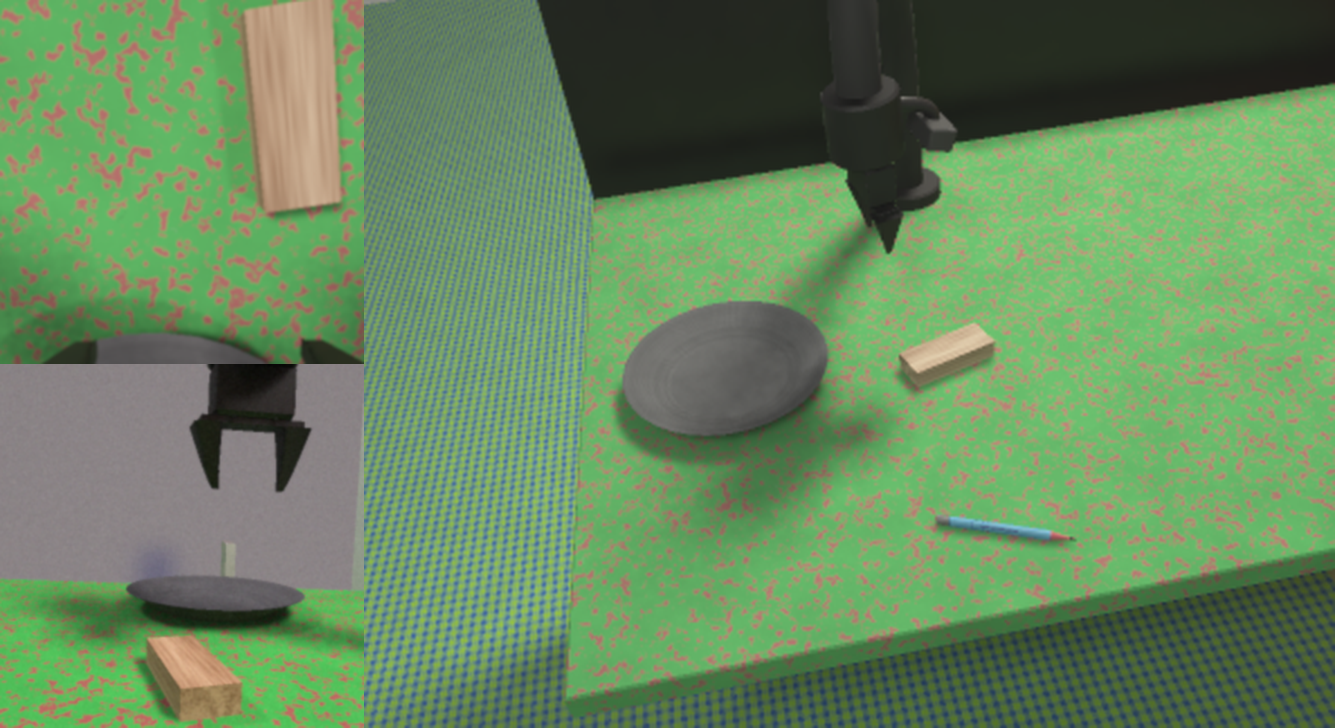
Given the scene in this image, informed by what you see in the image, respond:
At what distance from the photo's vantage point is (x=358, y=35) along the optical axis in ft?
0.74

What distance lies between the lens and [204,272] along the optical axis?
0.817 ft

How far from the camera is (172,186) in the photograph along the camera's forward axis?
0.24 metres

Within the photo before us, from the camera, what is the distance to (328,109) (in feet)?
0.70

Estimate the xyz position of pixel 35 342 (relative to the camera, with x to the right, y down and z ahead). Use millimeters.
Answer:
(-91, 99, 255)

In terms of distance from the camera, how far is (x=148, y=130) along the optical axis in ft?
0.76

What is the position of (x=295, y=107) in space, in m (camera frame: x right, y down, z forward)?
(0.054, -0.035, 0.212)

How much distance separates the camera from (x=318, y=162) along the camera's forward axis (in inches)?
8.56

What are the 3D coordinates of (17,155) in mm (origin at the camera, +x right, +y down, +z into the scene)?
(-89, -14, 232)

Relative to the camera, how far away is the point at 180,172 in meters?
0.24

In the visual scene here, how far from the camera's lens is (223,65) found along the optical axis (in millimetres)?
226

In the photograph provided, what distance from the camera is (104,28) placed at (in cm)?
22.1
